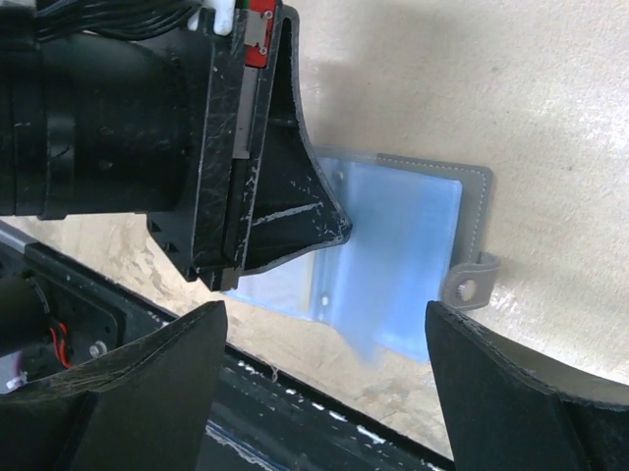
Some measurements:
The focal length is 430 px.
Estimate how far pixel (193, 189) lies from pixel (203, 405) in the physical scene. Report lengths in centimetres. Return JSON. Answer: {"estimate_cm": 6.4}
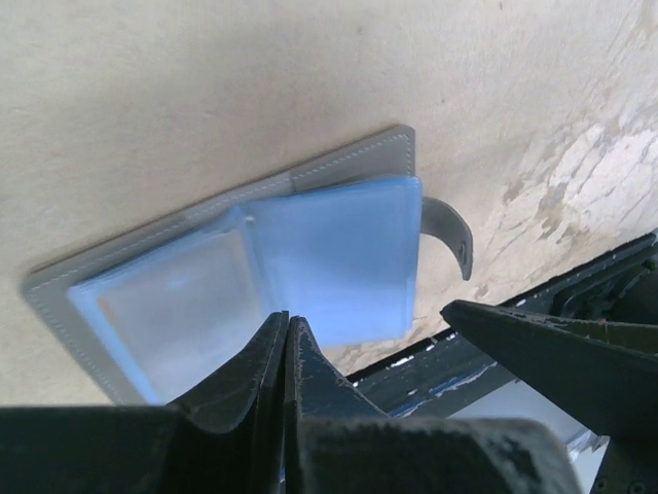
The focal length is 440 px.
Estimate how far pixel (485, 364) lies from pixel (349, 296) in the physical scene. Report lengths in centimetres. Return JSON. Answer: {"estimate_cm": 22.3}
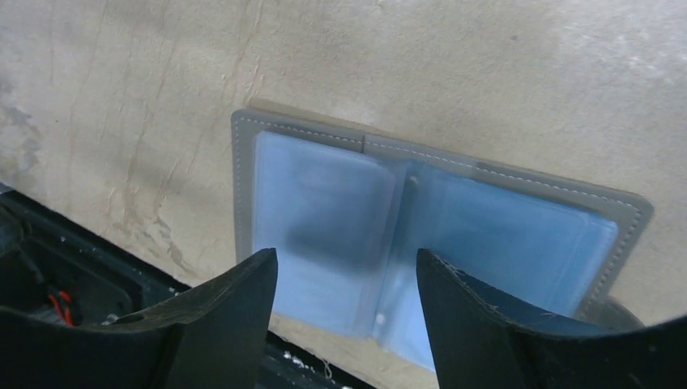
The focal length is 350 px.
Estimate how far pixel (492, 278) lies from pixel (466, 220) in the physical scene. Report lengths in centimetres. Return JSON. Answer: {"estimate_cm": 2.6}
